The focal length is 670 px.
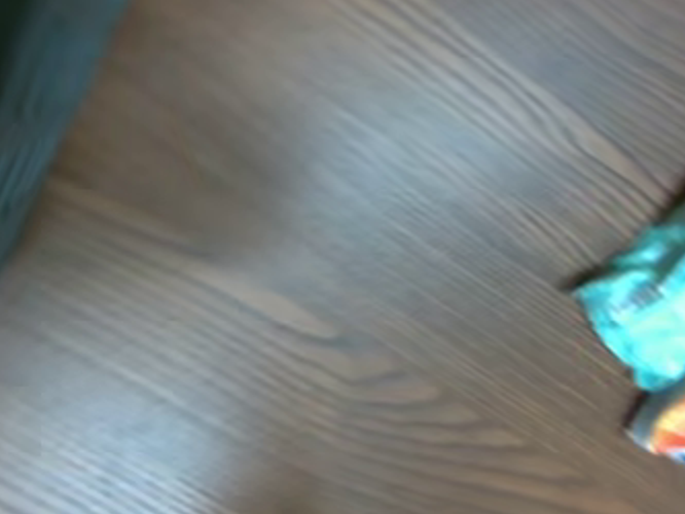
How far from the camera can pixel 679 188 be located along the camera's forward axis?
37.3cm

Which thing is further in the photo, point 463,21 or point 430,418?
point 430,418

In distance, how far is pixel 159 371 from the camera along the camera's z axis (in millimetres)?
350

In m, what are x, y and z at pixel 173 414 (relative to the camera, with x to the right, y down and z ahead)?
(-0.092, 0.086, 0.356)

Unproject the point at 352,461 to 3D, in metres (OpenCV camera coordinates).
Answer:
(0.006, 0.118, 0.378)

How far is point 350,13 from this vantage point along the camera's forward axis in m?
0.327

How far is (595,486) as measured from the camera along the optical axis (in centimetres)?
40.7

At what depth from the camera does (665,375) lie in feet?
1.227

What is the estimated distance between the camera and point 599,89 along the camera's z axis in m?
0.355

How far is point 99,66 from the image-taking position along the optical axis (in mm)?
313

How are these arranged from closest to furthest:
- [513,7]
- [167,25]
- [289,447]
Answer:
[167,25]
[513,7]
[289,447]

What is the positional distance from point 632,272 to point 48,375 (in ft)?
1.030

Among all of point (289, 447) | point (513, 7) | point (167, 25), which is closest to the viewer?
point (167, 25)

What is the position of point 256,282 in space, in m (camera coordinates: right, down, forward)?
(-0.045, 0.014, 0.347)

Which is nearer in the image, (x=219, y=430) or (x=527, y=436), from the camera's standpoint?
(x=219, y=430)

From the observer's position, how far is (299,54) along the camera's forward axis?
32.8 centimetres

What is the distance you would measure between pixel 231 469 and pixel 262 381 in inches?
2.21

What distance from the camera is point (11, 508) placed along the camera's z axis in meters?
0.354

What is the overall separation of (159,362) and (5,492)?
11.5 centimetres

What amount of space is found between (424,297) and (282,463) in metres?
0.123

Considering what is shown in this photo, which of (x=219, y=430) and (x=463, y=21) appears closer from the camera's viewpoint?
(x=463, y=21)

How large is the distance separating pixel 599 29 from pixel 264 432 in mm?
274

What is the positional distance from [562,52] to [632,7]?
1.63 inches
